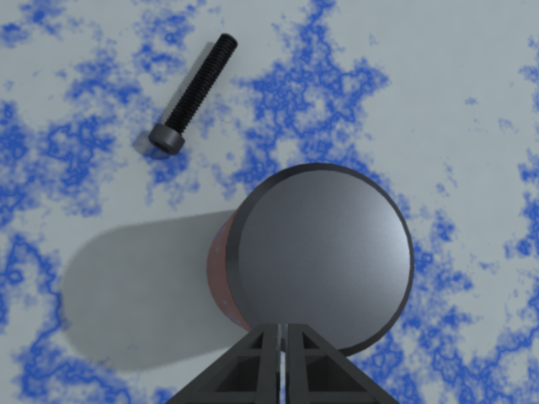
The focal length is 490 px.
(1) Give the horizontal offset in the image from the fingertips to the bolt @ x=193, y=98.
Solution: left 2 in
(2) Give the horizontal offset in the image from the fingertips to pixel x=523, y=356.
Solution: right 6 in
(3) fingertips to the can @ x=315, y=257 under 1 in? Yes or no?
Solution: no
(4) You're trying to reach pixel x=172, y=234. Move left or right?
Solution: left
(5) Advance the TCP 5 in along its approach direction: would it remain short of the bolt @ x=193, y=98? Yes or no?
Solution: yes
